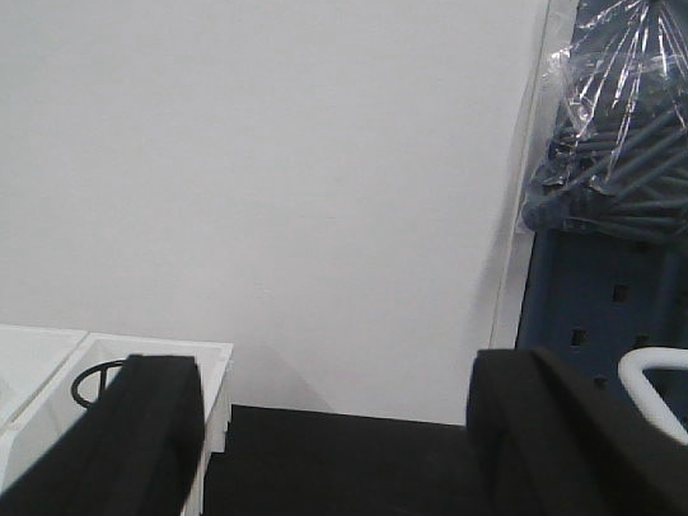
What's the range from the camera to point (497, 45), in centimeters? Roughly is fine. Spell it out. Answer: sixty-four centimetres
From this vantage point, how far off is point (336, 195), in centimeters? Roughly is fine. Spell it out. Answer: sixty-nine centimetres
What's the depth of point (237, 38) in this frame, in centimeters? Roughly is fine. Spell it out. Answer: sixty-four centimetres
closest to cam between point (565, 374) and point (627, 177)? Answer: point (565, 374)
Estimate the camera's range to point (360, 304). I need it in centimeters. Roughly is fine. Spell it out. Answer: seventy-four centimetres
Depth of point (519, 256) from the viewer, in centimeters? Roughly is fine. Spell it out. Answer: seventy centimetres
Please estimate how far point (360, 304) lies from point (519, 256). I need it in centimeters. Roughly is fine. Spell it out. Answer: nineteen centimetres
